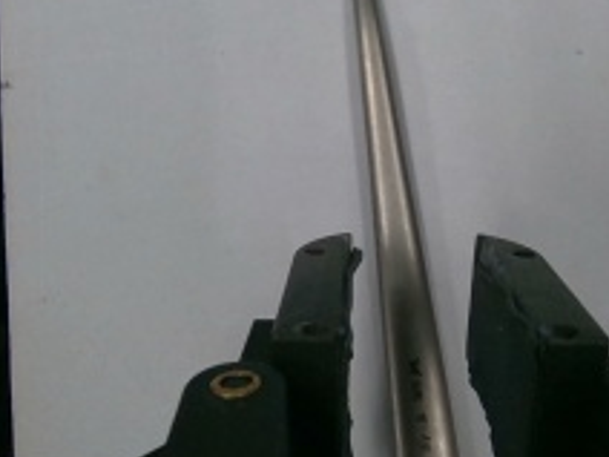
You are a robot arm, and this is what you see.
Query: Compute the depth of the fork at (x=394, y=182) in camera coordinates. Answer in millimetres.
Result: Maybe 132 mm.
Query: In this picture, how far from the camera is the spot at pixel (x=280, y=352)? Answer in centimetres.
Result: I'd say 7.3 cm.
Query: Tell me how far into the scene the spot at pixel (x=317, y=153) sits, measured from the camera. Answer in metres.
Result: About 0.136 m.
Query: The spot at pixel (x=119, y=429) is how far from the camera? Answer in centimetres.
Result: It's 13.1 cm away.
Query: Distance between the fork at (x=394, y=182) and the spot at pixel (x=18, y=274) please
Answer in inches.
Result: My estimate is 3.3 in.
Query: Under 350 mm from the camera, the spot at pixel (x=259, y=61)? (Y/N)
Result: Y
